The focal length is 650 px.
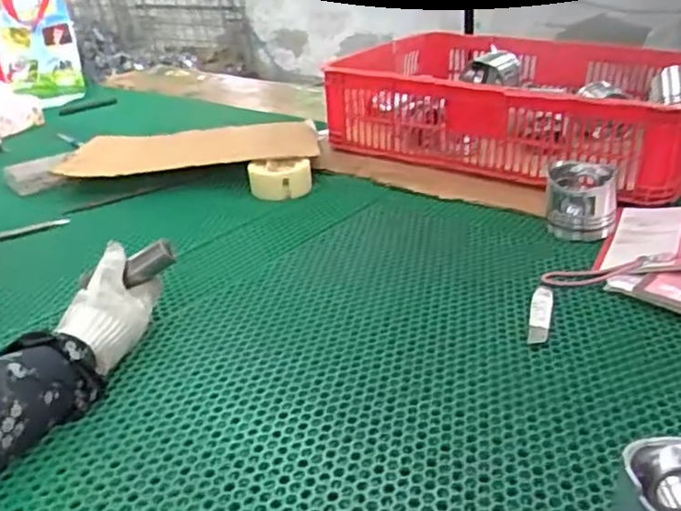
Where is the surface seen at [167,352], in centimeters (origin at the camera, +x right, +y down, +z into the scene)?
(-17.6, 9.9, 67.3)

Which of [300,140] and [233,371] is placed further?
[300,140]

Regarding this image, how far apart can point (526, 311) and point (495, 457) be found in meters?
0.216

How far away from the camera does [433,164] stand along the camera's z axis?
1.067 metres

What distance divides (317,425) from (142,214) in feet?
1.763

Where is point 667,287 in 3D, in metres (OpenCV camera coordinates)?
(0.349, 0.034, 0.684)

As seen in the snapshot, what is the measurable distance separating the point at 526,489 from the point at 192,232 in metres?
0.590

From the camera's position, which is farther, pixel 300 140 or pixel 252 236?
pixel 300 140

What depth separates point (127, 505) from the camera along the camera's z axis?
499 mm

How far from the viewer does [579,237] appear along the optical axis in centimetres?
83.2

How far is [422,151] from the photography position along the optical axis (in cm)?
107.4

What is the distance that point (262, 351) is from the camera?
0.667m

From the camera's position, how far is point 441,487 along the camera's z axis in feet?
1.616

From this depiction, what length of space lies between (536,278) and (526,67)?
2.233ft

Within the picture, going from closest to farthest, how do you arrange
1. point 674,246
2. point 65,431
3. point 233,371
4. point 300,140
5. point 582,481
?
point 582,481 < point 65,431 < point 233,371 < point 674,246 < point 300,140

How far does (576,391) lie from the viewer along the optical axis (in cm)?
57.8

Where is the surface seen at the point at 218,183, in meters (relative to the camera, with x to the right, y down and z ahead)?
(-0.197, -0.117, 1.064)

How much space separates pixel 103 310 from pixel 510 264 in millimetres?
463

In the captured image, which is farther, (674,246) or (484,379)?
(674,246)

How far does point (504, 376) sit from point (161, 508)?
1.034 ft

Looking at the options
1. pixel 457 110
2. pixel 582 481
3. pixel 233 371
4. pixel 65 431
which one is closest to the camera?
pixel 582 481

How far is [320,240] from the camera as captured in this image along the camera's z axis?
872 millimetres

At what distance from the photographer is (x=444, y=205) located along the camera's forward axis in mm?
948
